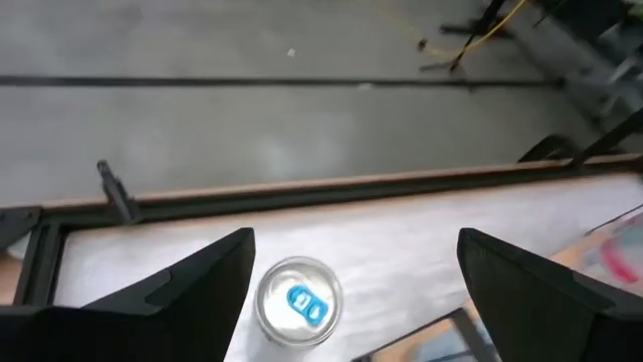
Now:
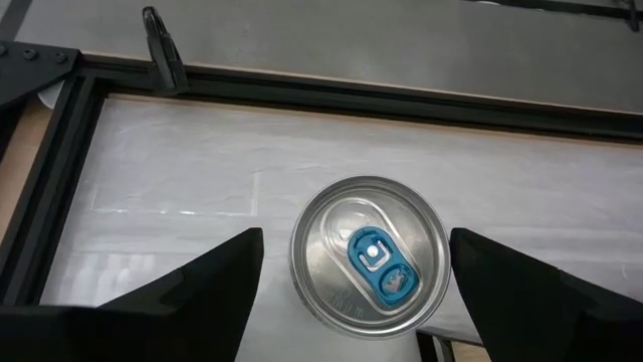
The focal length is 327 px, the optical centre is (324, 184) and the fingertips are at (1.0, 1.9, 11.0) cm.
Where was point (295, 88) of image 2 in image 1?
[229, 201]
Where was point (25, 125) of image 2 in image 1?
out of view
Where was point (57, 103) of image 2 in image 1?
[27, 251]
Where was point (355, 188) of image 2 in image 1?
[286, 266]
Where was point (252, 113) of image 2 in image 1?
[198, 226]
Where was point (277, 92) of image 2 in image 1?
[216, 206]
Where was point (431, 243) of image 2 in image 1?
[332, 287]
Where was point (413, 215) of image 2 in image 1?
[320, 274]
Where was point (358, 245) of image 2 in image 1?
[292, 296]
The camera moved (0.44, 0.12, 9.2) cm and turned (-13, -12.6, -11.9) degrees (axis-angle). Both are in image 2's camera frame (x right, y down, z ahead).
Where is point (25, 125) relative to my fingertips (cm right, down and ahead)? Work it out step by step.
Match in image 1: out of view, so can't triangulate
Depth by eye ≈ 23.0 cm
Right of the camera ≈ -21.4 cm
Down from the camera ≈ -4.2 cm
From the fingertips = (right, down, depth) - fingertips = (-21.4, -4.2, 23.0) - (1.0, 1.9, 11.0) = (-22.4, -6.1, 12.0) cm
Would closing now pinch that exact spot? no
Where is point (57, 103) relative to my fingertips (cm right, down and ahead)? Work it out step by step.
Match in image 1: (27, 251)
Lens distortion: small
Without the rotation = (27, 251) rotated by (13, 12.6, 11.9) degrees = (139, 125)
Disparity in x = 139 - 57 = 82 px
Pixels from centre = 139 - 324 = -185 px
Depth = (focal length * move right - pixels from centre * move ahead) / disparity = (327 * 0.44 - (-185) * 9.2) / 82 = (143.88 - (-1702)) / 82 = 1845.88 / 82 = 22.5 cm
Right of the camera ≈ -18.7 cm
Down from the camera ≈ -5.6 cm
From the fingertips = (right, down, depth) - fingertips = (-18.7, -5.6, 22.5) - (1.0, 1.9, 11.0) = (-19.7, -7.5, 11.5) cm
Would closing now pinch that exact spot? no
